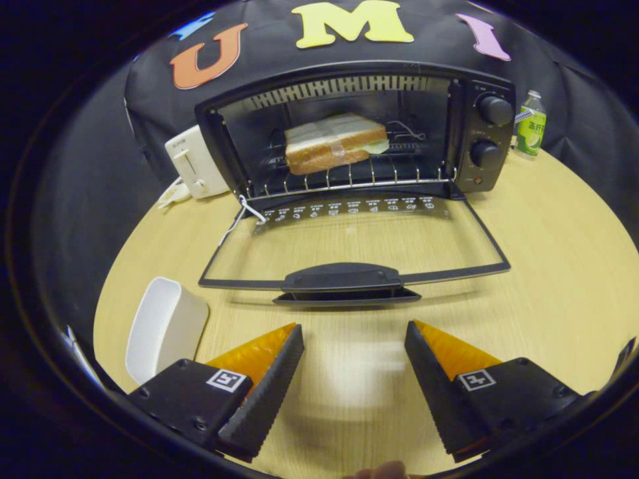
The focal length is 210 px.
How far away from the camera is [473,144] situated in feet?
0.53

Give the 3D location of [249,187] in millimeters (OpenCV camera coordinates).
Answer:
(-93, -78, 264)

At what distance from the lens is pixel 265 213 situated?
26.7cm

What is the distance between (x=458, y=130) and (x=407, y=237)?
0.15m

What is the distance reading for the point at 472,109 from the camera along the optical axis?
0.13 meters

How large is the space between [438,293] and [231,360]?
0.16 meters

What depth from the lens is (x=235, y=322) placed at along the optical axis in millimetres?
178

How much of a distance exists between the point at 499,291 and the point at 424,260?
0.271ft

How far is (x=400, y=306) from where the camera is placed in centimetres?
15.8

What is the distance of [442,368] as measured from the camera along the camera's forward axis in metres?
0.07

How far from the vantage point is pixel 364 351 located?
138 millimetres

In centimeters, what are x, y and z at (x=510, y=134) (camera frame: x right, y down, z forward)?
(19.9, -13.7, 13.1)

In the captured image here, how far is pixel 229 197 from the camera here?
1.171 ft

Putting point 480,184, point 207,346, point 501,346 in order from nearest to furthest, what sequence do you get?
point 501,346
point 207,346
point 480,184

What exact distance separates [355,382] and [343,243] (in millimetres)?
149

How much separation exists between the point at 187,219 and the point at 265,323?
29.9 cm

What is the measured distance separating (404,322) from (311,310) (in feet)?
0.26

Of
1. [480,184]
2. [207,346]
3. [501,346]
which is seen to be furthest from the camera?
[480,184]

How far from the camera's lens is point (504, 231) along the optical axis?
0.573 ft

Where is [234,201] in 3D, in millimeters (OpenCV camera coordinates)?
(-148, -74, 342)

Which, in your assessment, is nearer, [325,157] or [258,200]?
[325,157]

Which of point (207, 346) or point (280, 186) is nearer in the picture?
point (207, 346)

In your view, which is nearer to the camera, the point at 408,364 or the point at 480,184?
the point at 408,364
